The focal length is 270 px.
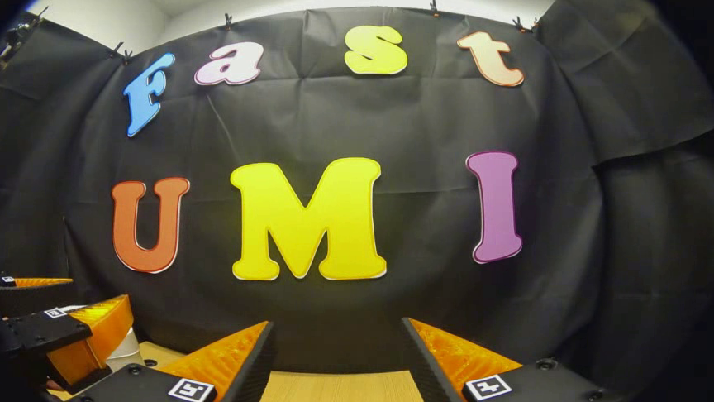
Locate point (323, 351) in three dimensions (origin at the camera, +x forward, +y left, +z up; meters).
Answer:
(0.557, 0.077, -0.425)

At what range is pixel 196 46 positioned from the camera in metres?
0.677

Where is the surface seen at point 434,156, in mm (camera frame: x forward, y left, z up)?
(595, -183, 118)

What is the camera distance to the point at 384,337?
55.7cm

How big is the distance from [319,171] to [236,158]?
0.713 feet

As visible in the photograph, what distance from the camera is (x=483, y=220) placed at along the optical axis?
561 mm

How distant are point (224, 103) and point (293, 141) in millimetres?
269

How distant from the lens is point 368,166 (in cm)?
58.5

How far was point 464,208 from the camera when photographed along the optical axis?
565 mm

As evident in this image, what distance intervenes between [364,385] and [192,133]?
35.66 inches

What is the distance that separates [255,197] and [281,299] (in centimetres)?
27.4

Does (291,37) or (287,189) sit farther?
(291,37)

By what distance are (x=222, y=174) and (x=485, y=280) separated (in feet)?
2.317

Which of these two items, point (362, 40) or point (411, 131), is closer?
point (411, 131)

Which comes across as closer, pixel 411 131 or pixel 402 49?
pixel 411 131

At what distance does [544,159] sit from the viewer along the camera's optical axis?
605mm

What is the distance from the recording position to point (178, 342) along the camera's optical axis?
1.762 feet

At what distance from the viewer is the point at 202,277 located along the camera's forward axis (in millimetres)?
544

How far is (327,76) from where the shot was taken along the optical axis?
66.0cm

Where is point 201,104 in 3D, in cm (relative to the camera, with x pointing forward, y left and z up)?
(62.5, 44.9, 32.5)

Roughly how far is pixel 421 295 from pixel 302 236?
305mm
